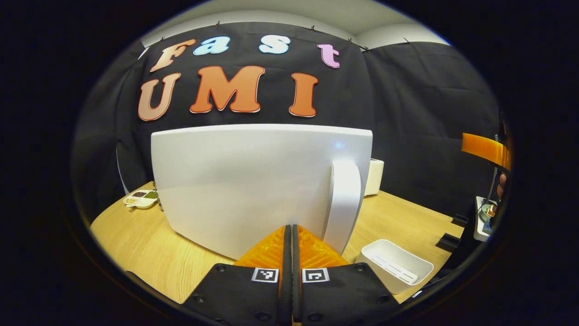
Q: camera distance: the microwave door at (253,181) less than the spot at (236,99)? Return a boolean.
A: true
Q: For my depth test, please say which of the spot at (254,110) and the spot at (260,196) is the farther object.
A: the spot at (254,110)
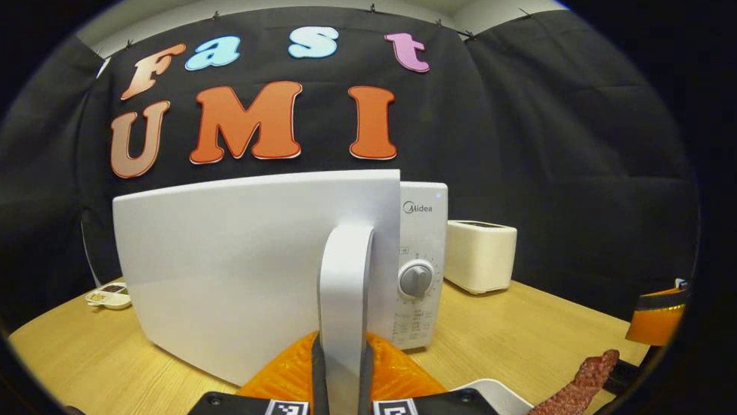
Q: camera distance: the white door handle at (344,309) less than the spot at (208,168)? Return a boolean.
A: true
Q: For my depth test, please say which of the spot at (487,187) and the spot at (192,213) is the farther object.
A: the spot at (487,187)
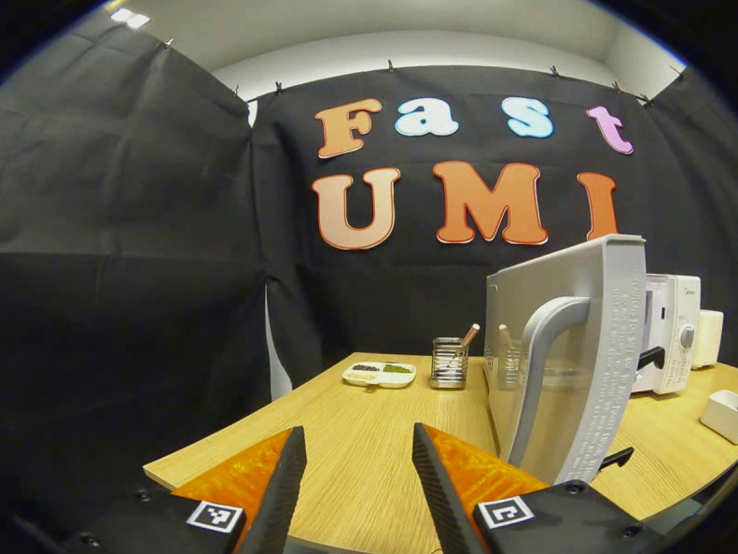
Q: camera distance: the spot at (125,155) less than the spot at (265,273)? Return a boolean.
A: true
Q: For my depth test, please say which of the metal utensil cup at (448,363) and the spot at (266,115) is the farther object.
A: the spot at (266,115)
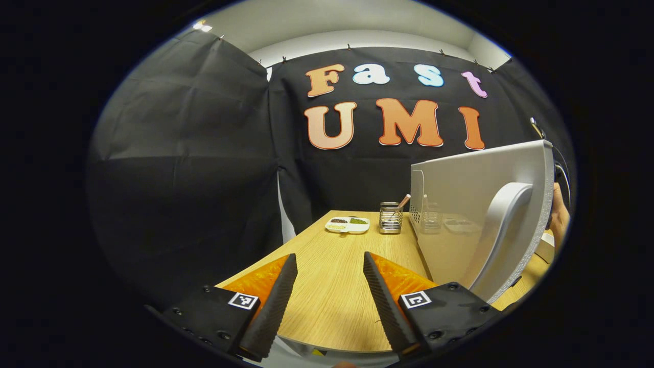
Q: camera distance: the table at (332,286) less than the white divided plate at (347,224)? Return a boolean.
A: true
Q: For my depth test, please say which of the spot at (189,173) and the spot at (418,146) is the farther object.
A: the spot at (418,146)
